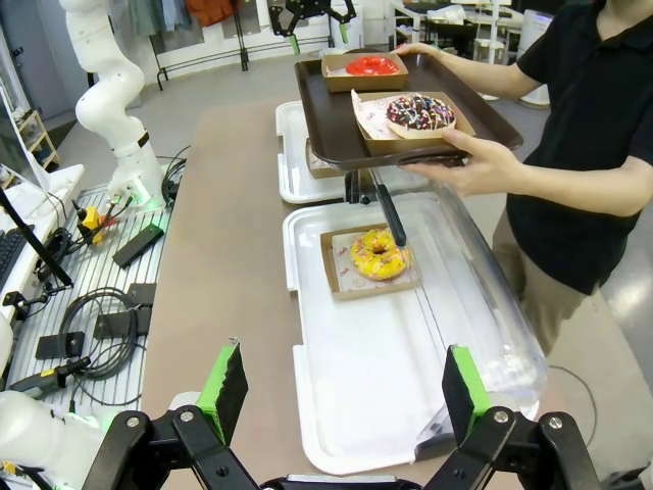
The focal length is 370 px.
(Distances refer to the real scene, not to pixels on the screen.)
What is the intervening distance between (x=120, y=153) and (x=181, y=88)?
10.441 ft

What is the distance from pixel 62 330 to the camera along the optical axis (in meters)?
0.71

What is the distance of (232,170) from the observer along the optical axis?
2.746ft

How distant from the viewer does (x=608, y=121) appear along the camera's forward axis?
40.9 centimetres

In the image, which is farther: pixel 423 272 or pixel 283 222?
pixel 283 222

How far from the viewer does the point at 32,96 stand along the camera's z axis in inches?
129.65

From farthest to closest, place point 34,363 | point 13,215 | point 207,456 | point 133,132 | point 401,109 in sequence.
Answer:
1. point 133,132
2. point 34,363
3. point 13,215
4. point 401,109
5. point 207,456

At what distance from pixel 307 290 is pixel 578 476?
20.61 inches

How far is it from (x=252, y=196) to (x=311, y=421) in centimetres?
49.1

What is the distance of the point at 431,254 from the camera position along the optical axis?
1.991ft

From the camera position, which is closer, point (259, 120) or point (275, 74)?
point (259, 120)

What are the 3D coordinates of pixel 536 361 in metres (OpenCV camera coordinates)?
(0.221, 0.114, 0.338)

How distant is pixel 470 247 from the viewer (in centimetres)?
58.8

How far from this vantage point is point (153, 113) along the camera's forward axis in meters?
3.14

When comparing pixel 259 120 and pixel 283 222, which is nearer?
pixel 283 222

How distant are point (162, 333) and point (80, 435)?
0.24m

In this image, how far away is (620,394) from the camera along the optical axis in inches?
45.22

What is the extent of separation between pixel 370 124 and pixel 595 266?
1.639 ft

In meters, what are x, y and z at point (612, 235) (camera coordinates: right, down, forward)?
(0.498, -0.033, 0.511)

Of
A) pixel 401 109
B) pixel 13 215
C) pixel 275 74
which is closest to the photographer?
pixel 401 109

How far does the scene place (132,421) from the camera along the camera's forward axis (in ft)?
0.30

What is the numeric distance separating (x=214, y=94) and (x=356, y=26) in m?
1.71

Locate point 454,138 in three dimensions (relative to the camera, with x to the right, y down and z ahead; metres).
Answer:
(0.156, -0.142, 0.420)
